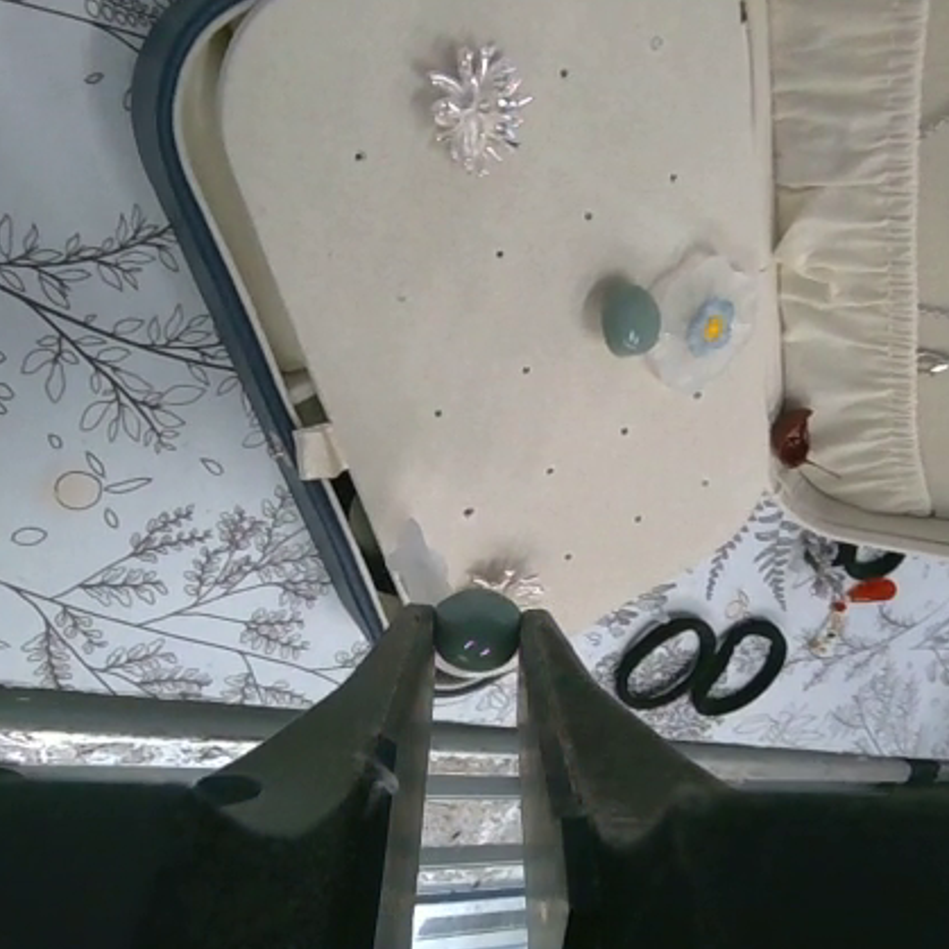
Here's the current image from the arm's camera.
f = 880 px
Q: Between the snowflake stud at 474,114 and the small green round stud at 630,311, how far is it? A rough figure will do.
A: Approximately 5 cm.
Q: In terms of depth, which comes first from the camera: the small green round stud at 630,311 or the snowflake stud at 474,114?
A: The snowflake stud.
